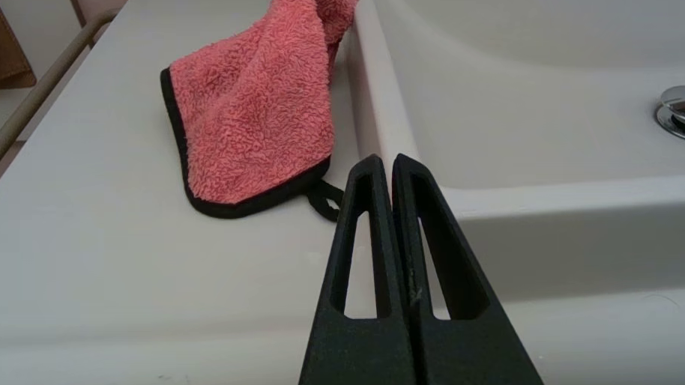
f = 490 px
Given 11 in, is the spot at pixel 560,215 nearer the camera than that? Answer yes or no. yes
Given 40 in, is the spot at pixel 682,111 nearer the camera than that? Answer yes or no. yes
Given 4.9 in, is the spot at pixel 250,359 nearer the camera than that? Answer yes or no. no
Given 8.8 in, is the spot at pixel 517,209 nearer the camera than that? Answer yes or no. yes
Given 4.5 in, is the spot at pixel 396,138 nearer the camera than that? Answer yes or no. no
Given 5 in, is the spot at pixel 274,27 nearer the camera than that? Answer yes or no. no
